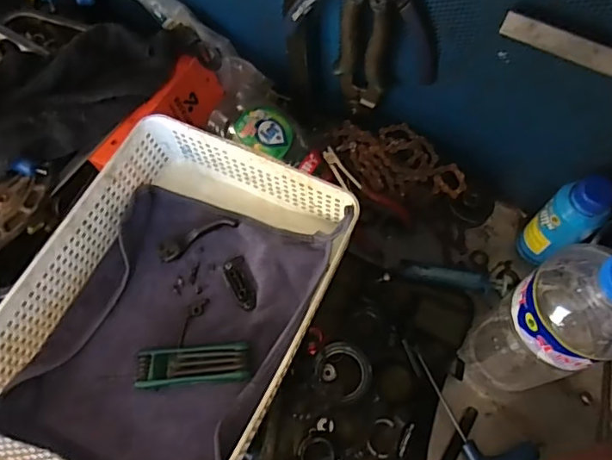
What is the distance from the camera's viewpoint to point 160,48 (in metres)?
0.571

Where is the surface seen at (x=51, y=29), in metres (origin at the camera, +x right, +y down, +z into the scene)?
(-0.341, -0.269, 0.697)

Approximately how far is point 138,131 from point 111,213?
0.289ft

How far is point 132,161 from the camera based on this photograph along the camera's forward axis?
53.4cm

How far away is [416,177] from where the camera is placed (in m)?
0.567

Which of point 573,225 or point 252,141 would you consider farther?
point 252,141

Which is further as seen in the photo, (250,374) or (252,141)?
(252,141)

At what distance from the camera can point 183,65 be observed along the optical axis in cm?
58.3

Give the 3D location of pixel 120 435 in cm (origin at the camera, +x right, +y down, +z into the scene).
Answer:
(-16.9, 18.7, 48.8)

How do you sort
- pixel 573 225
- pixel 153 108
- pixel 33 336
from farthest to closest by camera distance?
1. pixel 153 108
2. pixel 33 336
3. pixel 573 225

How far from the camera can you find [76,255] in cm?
51.7

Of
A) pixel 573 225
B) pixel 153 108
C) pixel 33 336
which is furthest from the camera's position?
pixel 153 108

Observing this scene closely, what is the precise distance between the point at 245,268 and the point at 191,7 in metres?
0.301

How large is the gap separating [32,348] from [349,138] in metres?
0.389

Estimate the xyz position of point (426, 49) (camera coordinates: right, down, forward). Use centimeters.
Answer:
(11.0, -16.4, 45.5)

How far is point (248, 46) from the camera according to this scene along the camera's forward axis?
0.587 metres

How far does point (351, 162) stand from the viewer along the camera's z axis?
586 millimetres

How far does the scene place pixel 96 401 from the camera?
50.0 centimetres

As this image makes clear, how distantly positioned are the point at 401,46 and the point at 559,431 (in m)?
0.405

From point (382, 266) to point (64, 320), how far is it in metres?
0.334

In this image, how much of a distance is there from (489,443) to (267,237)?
0.293 metres

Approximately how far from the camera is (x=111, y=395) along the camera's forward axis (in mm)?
500
